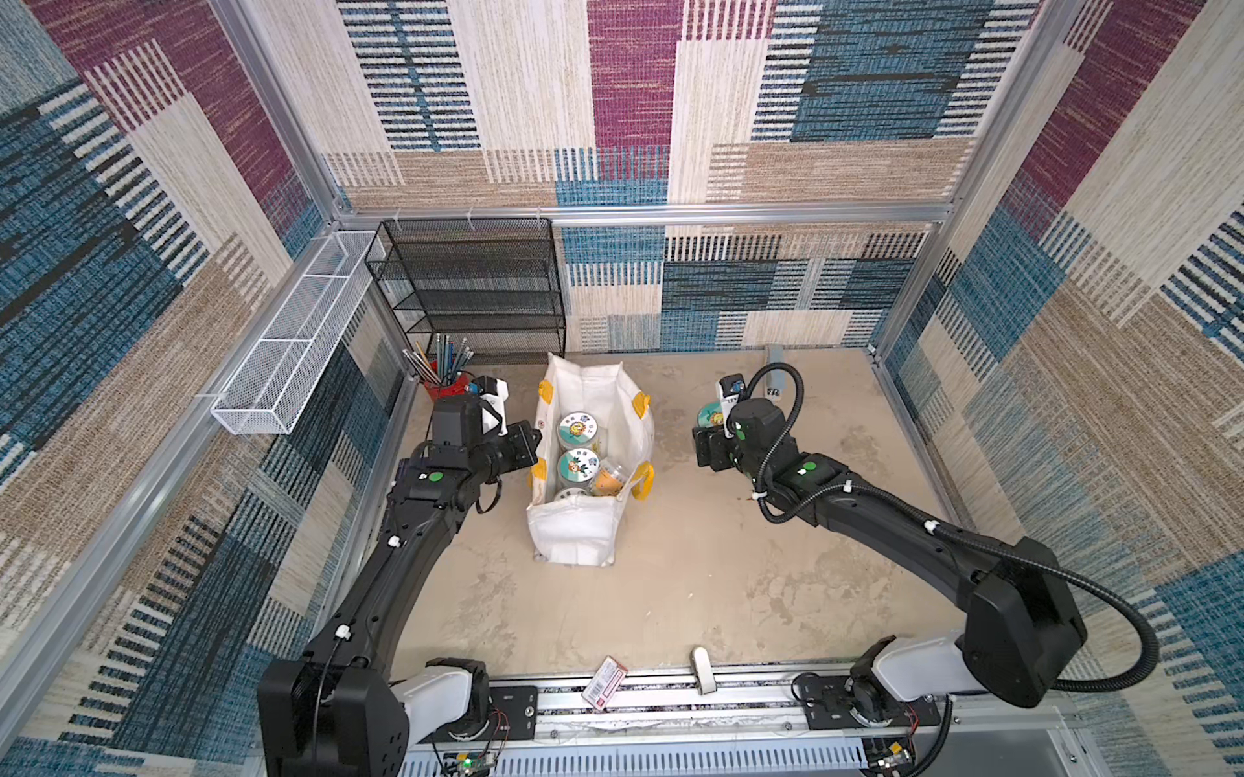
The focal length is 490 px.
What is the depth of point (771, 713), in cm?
75.7
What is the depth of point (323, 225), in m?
0.93
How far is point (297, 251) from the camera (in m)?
0.86
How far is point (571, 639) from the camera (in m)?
0.82
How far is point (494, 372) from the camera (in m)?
1.21
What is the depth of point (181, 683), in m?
0.62
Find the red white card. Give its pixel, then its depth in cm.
(604, 684), 76.8 cm
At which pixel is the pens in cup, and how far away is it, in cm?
(449, 364), 106.6 cm
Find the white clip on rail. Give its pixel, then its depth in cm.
(703, 669), 76.1 cm
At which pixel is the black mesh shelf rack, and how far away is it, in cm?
(440, 276), 109.0 cm
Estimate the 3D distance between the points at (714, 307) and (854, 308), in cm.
33.7
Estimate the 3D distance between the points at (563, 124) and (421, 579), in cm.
74.2
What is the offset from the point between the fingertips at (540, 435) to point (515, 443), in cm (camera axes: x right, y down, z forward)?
-1.9, 0.6, -10.1
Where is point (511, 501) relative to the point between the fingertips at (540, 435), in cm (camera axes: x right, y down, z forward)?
-2.7, 9.2, -9.0
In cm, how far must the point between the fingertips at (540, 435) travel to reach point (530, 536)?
16.6
